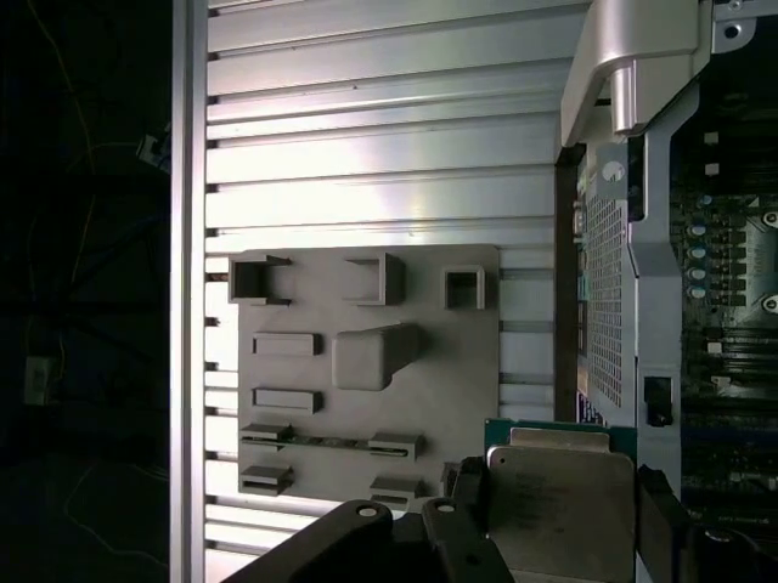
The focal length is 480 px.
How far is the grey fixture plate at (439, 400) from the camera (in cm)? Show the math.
Actual span ≈ 21.4 cm
Opposite edges: (240, 376), (499, 370)
Apparent span = √((499 − 240)² + (376 − 370)²) = 259 px
Distance = focal length × actual span / apparent span = 480 × 21.4 / 259 = 39.7 cm
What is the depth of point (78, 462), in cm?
137.8
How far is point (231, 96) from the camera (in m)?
0.423
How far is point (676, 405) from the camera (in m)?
0.188
